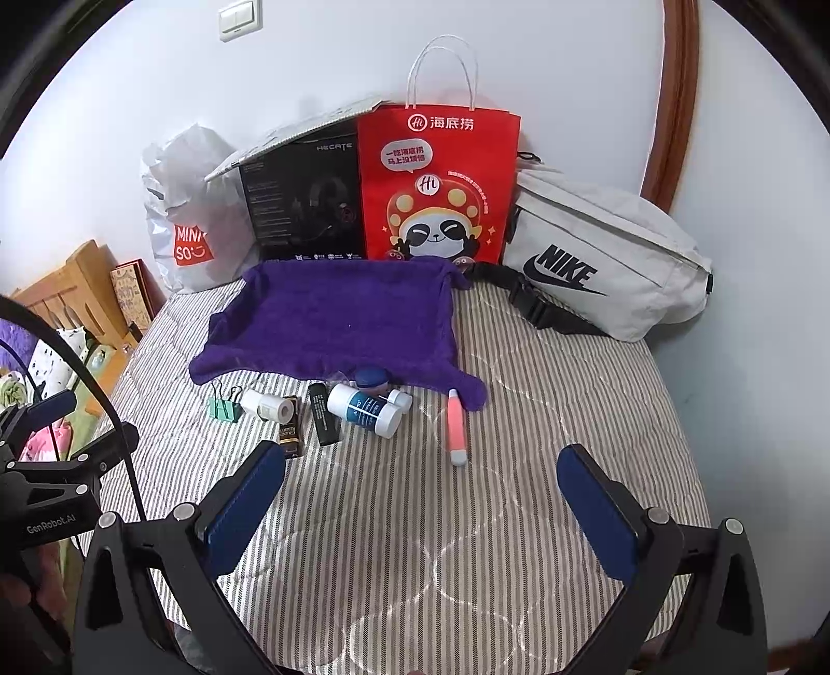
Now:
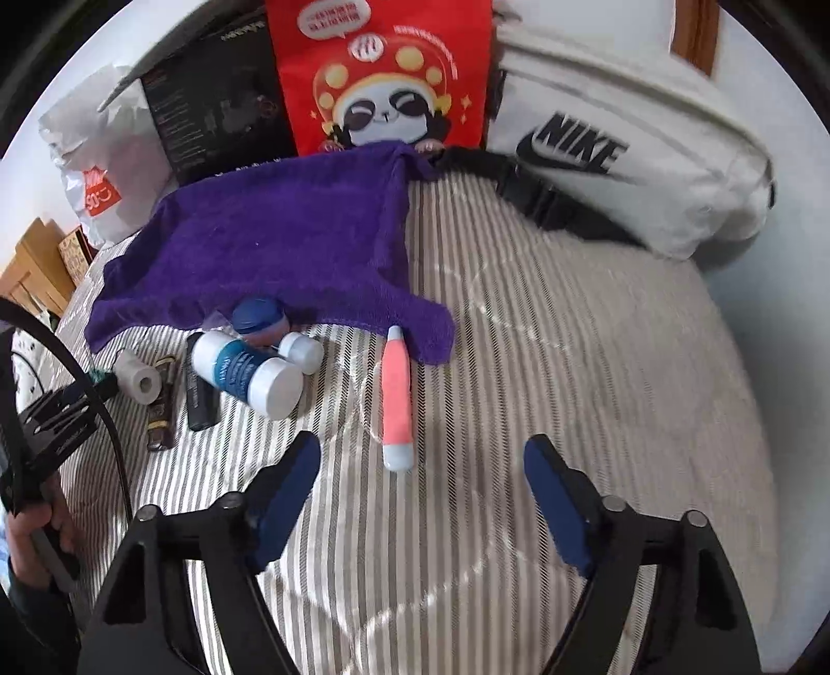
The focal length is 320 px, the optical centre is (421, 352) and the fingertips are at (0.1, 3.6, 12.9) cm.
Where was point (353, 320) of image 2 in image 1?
[427, 384]
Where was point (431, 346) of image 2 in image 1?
[472, 401]
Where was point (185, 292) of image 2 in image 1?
[294, 352]
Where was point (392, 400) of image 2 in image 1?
[454, 430]
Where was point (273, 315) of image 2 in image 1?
[383, 379]
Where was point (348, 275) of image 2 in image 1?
[421, 357]
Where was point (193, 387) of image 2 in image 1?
[322, 417]
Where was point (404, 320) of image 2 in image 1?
[459, 386]
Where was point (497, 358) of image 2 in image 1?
[508, 410]
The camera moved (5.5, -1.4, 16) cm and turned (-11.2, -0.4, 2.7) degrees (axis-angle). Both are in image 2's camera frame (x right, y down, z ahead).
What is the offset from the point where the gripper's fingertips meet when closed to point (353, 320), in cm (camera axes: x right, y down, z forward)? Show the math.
In image 1: (427, 384)
Lens distortion: small
With the camera's turn undone = (427, 384) rotated by (11.2, 0.4, -2.7) degrees = (429, 321)
Disparity in x = 429 − 353 = 76 px
Pixels from centre = 429 − 421 = 8 px
Depth = (focal length × move right − pixels from centre × move ahead) / disparity = (320 × 5.5 − 8 × 16) / 76 = (1760 − 128) / 76 = 1632 / 76 = 21.5 cm
Right of the camera ≈ -4.7 cm
Down from the camera ≈ -2.2 cm
Offset = (right, down, depth) − fingertips = (-4.7, -2.2, 21.5) − (0.1, 3.6, 12.9) = (-4.8, -5.8, 8.6) cm
Between the fingers? no
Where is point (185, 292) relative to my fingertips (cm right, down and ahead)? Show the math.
In image 1: (294, 352)
Lens distortion: too large to triangulate
Depth ≈ 19.3 cm
Right of the camera ≈ -18.2 cm
Down from the camera ≈ -4.7 cm
Offset = (right, down, depth) − fingertips = (-18.2, -4.7, 19.3) − (0.1, 3.6, 12.9) = (-18.3, -8.3, 6.4) cm
Between the fingers? no
